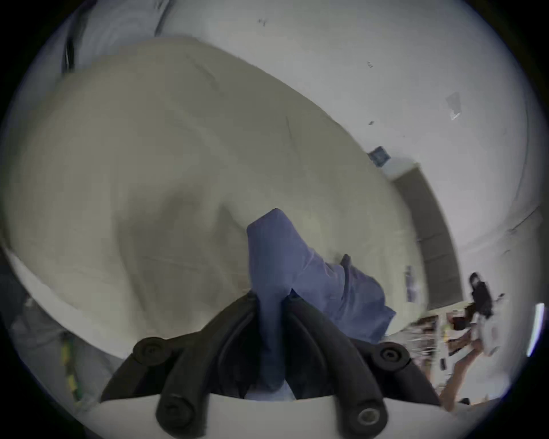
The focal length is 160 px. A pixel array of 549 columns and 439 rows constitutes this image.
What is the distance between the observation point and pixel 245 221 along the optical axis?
248 millimetres

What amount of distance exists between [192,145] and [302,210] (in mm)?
246

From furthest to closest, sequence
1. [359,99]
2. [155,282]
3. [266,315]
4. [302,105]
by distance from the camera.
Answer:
[359,99], [302,105], [155,282], [266,315]

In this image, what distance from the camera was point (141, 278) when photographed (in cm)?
14.8

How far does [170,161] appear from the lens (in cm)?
22.4

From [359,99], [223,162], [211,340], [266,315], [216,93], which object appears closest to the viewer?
[211,340]

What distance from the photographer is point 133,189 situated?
178mm

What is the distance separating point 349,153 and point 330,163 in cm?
24.8

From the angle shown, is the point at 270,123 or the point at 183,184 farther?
the point at 270,123

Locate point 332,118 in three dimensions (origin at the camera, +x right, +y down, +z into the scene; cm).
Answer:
(34.6, -61.2, 81.3)

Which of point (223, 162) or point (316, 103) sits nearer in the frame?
point (223, 162)

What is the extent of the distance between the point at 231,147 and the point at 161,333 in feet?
1.076

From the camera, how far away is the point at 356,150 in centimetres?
72.5

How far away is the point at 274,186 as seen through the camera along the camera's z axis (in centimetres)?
30.5

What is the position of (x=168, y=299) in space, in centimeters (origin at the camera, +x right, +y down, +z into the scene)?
(-12.9, 9.6, 15.4)

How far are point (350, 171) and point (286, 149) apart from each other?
288 mm

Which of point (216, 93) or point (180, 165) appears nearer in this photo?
point (180, 165)

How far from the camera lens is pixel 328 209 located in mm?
357

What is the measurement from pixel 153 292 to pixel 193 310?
55 millimetres

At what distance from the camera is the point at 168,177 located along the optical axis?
21.3 centimetres

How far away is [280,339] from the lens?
0.079m

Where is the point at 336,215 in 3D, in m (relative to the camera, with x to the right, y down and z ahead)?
(0.146, -0.012, 0.365)

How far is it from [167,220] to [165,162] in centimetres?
10.4
